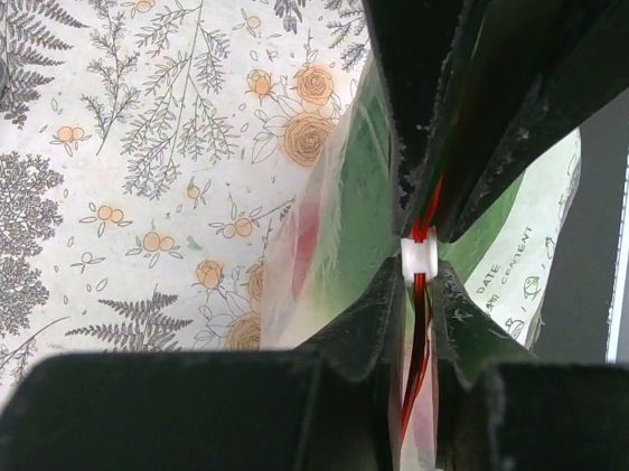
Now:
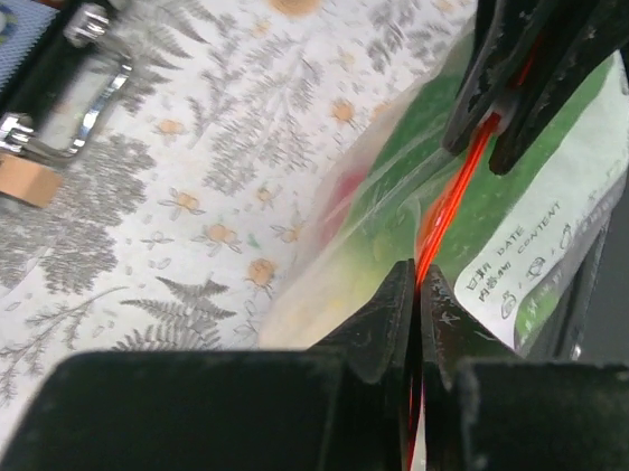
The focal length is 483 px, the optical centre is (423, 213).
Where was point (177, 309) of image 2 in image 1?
[128, 328]
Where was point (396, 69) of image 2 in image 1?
[310, 26]
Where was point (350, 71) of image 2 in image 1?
[259, 35]
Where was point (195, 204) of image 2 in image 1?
[119, 215]
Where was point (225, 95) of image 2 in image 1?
[123, 86]
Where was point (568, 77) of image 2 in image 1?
moved
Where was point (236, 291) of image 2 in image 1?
[187, 298]
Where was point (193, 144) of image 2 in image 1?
[99, 149]
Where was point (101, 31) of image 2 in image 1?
out of view
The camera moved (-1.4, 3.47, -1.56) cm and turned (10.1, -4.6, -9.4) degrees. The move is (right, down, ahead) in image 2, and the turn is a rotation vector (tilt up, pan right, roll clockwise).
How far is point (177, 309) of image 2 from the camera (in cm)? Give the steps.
Match in image 1: (128, 328)
Lens distortion: small
Corrected for the turn = (128, 328) rotated by (-10.1, 4.6, 9.4) degrees = (144, 366)
Disparity in y = 366 - 309 = 57 px
Pixels from centre = 366 - 213 = 153 px
Depth = (focal length * move down - pixels from centre * move ahead) / disparity = (483 * 3.47 - 153 * (-1.56)) / 57 = (1676.01 - (-238.68)) / 57 = 1914.69 / 57 = 33.6 cm
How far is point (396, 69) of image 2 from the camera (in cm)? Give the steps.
Match in image 1: (310, 26)
Lens distortion: small
Corrected for the turn = (310, 26) rotated by (-10.1, 4.6, 9.4) degrees = (378, 108)
Disparity in y = 108 - 69 = 39 px
Pixels from centre = 108 - 213 = -105 px
Depth = (focal length * move down - pixels from centre * move ahead) / disparity = (483 * 3.47 - (-105) * (-1.56)) / 39 = (1676.01 - 163.8) / 39 = 1512.21 / 39 = 38.8 cm
